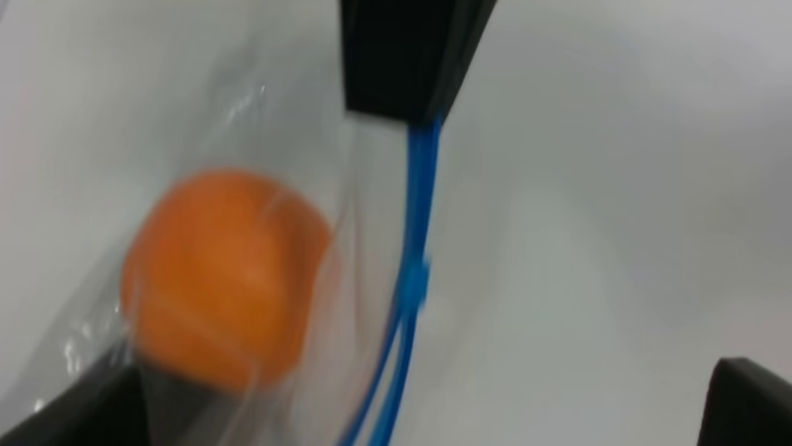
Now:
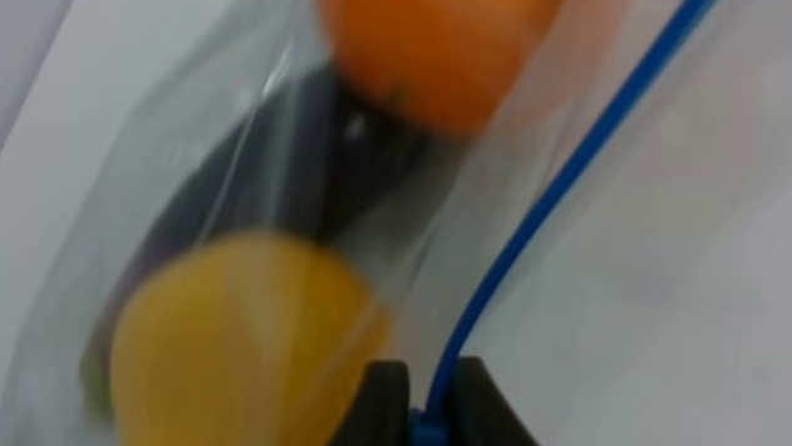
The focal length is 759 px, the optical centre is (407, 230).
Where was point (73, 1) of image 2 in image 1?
out of view
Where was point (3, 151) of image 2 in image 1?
out of view
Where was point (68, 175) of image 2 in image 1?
out of view
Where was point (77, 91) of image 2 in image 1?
out of view
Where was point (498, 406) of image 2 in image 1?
on the gripper
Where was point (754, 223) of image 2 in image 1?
out of view
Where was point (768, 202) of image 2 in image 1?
[439, 432]
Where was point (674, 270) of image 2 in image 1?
out of view
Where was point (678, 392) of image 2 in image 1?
out of view
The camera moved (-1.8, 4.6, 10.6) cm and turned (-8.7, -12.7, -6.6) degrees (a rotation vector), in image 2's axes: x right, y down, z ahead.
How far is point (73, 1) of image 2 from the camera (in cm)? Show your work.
Match in image 1: out of view, so can't triangulate
Estimated depth: about 40.5 cm
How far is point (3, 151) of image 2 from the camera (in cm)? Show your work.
Match in image 1: out of view, so can't triangulate
Estimated depth: about 40.3 cm
